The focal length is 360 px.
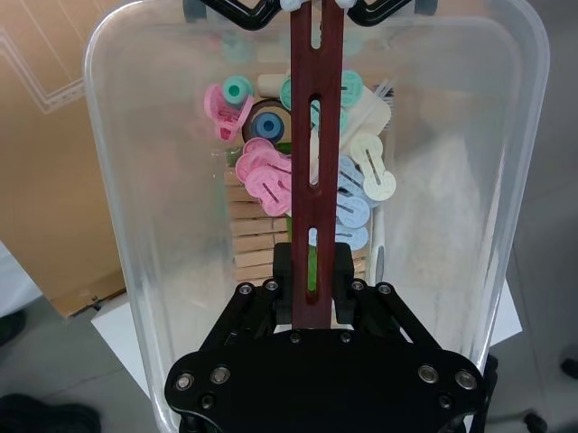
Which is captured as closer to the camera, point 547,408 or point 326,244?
point 326,244

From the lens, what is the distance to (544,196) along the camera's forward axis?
1017 mm

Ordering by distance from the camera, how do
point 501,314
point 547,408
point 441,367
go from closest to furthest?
point 441,367 → point 501,314 → point 547,408

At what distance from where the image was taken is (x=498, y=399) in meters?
1.21

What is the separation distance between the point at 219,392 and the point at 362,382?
4.3cm

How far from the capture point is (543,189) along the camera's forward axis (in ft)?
3.32

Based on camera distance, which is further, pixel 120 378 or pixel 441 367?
pixel 120 378

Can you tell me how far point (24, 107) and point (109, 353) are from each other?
2.778 feet

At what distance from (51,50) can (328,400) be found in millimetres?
451

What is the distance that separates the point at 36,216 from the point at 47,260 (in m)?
0.06

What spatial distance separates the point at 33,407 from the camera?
3.355ft

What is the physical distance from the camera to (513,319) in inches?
19.61

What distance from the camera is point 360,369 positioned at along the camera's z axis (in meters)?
0.11

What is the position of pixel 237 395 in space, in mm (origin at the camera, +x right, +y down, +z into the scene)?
(-15, 52, 103)

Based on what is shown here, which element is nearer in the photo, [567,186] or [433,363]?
[433,363]

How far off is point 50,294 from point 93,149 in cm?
19.8

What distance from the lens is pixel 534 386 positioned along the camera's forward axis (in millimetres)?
1214

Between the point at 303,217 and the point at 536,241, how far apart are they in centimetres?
116.7

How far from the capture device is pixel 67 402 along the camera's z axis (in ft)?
3.44

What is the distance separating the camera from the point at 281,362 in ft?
0.37

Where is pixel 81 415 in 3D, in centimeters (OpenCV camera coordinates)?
(-60.9, 58.9, 104.1)

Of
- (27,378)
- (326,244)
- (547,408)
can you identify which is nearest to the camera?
(326,244)

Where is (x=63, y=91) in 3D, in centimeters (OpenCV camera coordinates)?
(-24.9, -14.1, 39.2)
